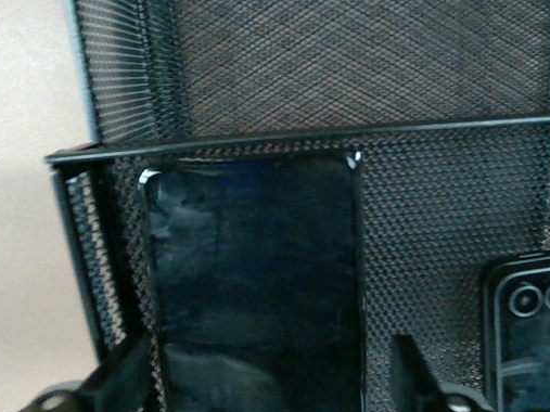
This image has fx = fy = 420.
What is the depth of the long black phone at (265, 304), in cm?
13.3
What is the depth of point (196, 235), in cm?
12.8
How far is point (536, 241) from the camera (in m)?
0.290
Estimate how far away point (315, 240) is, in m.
0.129
